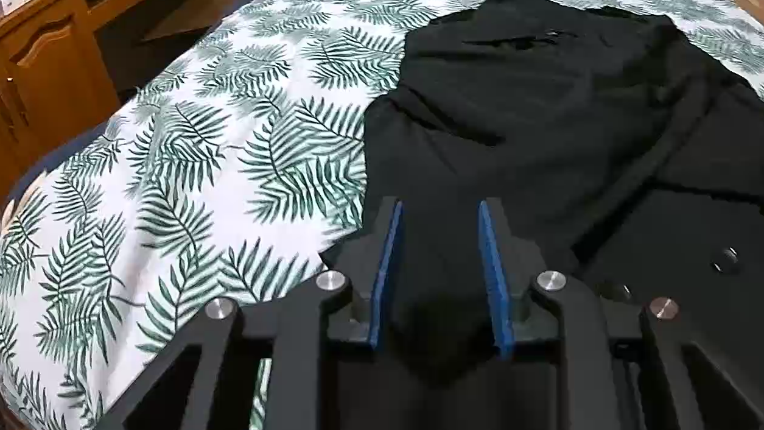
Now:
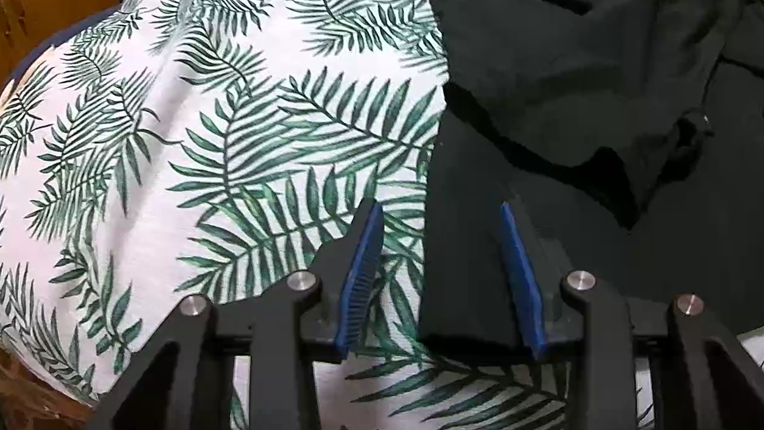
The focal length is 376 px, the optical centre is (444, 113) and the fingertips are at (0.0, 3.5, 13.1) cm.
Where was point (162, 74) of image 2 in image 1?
[130, 231]
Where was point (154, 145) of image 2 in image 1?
[123, 307]
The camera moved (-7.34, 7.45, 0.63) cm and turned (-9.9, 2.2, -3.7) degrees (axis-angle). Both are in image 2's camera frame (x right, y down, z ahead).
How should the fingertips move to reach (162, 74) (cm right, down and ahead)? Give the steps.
Match in image 1: (130, 231)
Lens distortion: too large to triangulate
Depth by eye ≈ 19.8 cm
Right of the camera ≈ -18.9 cm
Down from the camera ≈ -2.6 cm
From the fingertips = (right, down, depth) - fingertips = (-18.9, -2.6, 19.8) - (0.0, 3.5, 13.1) = (-18.9, -6.1, 6.7) cm
Between the fingers? no
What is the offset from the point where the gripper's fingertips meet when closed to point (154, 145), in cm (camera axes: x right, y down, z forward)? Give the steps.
Match in image 1: (123, 307)
Lens distortion: too large to triangulate
Depth by eye ≈ 16.6 cm
Right of the camera ≈ -16.6 cm
Down from the camera ≈ 1.8 cm
From the fingertips = (right, down, depth) - fingertips = (-16.6, 1.8, 16.6) - (0.0, 3.5, 13.1) = (-16.6, -1.7, 3.5) cm
Between the fingers? no
